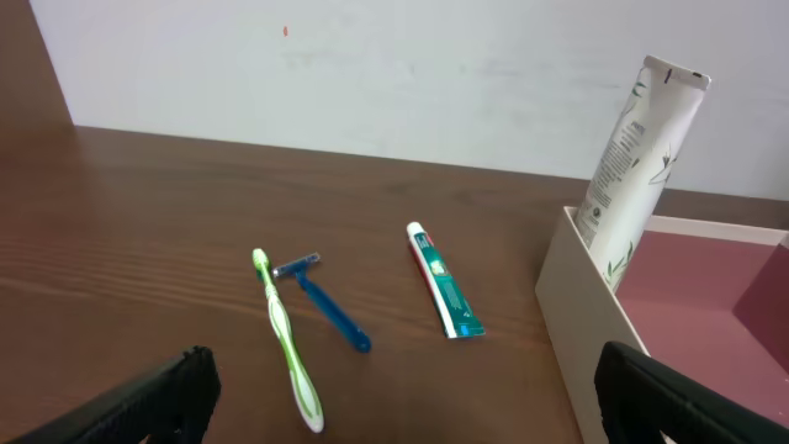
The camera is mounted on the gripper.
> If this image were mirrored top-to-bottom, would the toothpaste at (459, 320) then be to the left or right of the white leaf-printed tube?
left
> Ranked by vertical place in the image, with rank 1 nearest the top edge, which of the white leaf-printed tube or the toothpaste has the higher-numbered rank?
the toothpaste
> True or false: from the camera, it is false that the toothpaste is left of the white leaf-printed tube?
false
